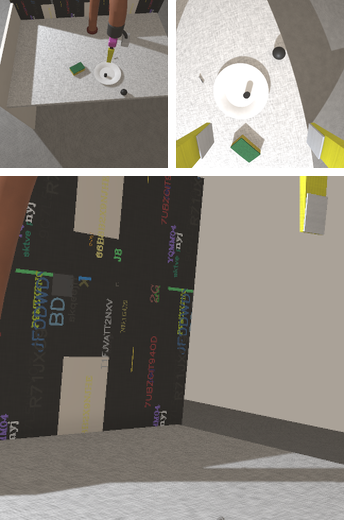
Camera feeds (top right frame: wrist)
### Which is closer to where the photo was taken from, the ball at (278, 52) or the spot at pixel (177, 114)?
The ball at (278, 52) is closer.

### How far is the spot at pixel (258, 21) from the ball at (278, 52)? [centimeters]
Roughly 14.8 centimeters.

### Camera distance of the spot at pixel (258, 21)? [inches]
Looks like 15.5 inches.

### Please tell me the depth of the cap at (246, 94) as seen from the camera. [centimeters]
Maybe 37.7 centimeters.

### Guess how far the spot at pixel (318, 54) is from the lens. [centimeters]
Close to 101.2 centimeters.

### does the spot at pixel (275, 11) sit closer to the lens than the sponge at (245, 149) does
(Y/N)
N

